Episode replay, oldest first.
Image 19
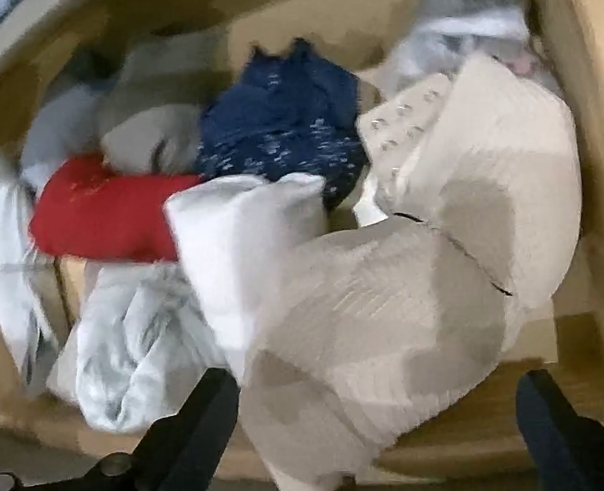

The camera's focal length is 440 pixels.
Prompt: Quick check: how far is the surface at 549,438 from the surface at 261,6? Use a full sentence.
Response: Between the surface at 549,438 and the surface at 261,6, the distance is 26.8 centimeters.

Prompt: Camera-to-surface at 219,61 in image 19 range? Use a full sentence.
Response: In camera coordinates, the surface at 219,61 in image 19 has a depth of 26.1 centimeters.

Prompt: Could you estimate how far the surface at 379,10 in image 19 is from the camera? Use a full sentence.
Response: The surface at 379,10 in image 19 lies at roughly 22.2 centimeters from the camera.

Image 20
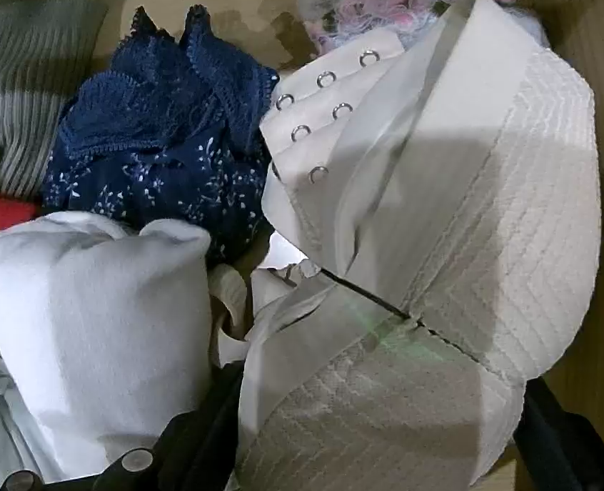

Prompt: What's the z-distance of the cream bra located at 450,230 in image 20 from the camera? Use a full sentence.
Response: The estimated depth of the cream bra located at 450,230 in image 20 from the camera is 7.9 centimeters.

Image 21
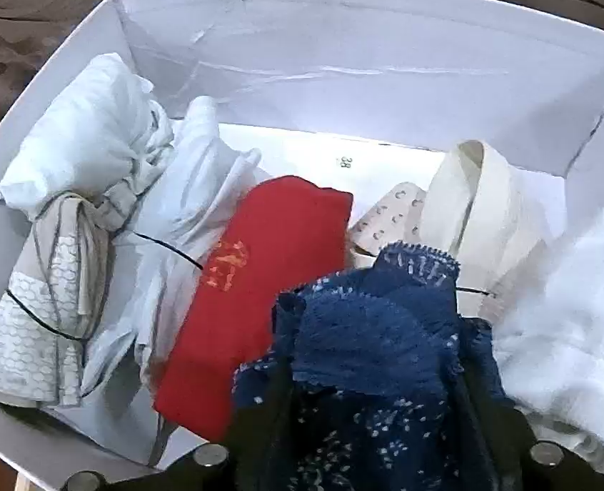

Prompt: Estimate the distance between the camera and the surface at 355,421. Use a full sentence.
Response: The estimated depth of the surface at 355,421 from the camera is 9.5 centimeters.

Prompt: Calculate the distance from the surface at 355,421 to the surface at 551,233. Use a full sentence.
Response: Measured point to point, the surface at 355,421 and the surface at 551,233 are 20.0 centimeters apart.

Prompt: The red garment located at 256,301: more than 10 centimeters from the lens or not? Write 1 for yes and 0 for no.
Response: 1

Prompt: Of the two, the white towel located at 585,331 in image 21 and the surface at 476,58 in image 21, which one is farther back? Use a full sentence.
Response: Checking the white towel located at 585,331 in image 21 against the surface at 476,58 in image 21, the farther from the camera turns out to be the surface at 476,58 in image 21.

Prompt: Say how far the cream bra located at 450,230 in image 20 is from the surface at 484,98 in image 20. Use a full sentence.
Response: As the crow flies, the cream bra located at 450,230 in image 20 to the surface at 484,98 in image 20 is 2.8 centimeters.

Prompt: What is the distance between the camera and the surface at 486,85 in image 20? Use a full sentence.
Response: The camera depth at the surface at 486,85 in image 20 is 7.9 centimeters.

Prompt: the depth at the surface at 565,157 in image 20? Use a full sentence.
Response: The depth of the surface at 565,157 in image 20 is 7.9 centimeters.

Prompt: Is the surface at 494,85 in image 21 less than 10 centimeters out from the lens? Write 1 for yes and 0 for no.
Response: 0

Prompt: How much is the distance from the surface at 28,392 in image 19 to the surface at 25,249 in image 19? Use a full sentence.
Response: The real-world distance between the surface at 28,392 in image 19 and the surface at 25,249 in image 19 is approximately 11.5 centimeters.

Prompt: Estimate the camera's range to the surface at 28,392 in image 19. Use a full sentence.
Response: The surface at 28,392 in image 19 appears at a camera distance of 29.7 centimeters.

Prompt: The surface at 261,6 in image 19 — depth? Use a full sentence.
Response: The z-distance from the camera to the surface at 261,6 in image 19 is 24.6 centimeters.

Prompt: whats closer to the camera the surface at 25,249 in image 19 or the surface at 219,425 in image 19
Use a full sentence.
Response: In the depth comparison of the surface at 25,249 in image 19 and the surface at 219,425 in image 19, the closer one is the surface at 219,425 in image 19.

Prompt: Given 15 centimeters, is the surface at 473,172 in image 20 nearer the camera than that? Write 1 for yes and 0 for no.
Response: 1

